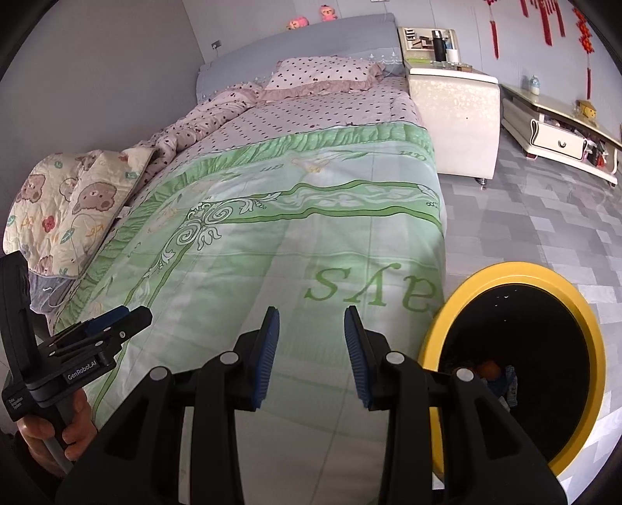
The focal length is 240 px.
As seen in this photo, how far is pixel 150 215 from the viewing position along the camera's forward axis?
65.5 cm

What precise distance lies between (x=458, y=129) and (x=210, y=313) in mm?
1215

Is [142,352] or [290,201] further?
[290,201]

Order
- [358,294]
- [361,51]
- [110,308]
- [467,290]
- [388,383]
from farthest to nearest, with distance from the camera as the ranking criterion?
[361,51]
[110,308]
[358,294]
[467,290]
[388,383]

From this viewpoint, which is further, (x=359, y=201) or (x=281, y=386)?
(x=359, y=201)

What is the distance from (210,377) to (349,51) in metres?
2.006

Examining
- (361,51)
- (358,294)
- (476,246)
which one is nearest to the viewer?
(358,294)

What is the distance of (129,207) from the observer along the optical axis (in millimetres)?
770

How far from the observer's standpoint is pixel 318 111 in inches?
39.59

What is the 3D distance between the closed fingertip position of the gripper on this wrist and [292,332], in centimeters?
14.9

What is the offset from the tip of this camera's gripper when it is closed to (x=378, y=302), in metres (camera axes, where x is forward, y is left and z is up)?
(0.132, -0.074, -0.021)

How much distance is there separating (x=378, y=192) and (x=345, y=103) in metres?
0.862

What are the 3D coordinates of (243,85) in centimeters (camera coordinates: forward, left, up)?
(146.0, 52.6, 128.4)

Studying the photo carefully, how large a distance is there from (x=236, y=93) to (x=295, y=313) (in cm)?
174.7

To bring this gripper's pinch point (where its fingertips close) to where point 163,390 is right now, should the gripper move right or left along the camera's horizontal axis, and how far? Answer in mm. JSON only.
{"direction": "left", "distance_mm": 50}

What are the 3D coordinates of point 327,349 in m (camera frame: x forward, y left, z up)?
(0.240, -0.017, -0.103)

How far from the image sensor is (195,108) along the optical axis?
4.922 ft

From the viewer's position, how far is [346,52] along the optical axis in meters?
1.315

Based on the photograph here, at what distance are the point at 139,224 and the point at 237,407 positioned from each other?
79.3 centimetres

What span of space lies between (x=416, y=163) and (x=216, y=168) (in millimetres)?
645

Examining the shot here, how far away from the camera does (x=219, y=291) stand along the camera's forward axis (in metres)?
0.348

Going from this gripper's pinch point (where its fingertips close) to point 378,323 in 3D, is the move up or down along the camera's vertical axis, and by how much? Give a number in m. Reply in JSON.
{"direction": "down", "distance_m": 0.040}

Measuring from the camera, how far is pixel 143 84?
1.329 meters

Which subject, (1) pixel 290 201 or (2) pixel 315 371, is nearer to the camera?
(2) pixel 315 371

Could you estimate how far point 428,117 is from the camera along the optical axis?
892 mm

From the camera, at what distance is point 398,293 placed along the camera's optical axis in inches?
10.29

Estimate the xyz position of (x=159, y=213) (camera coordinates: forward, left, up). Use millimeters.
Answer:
(632, 476, 120)
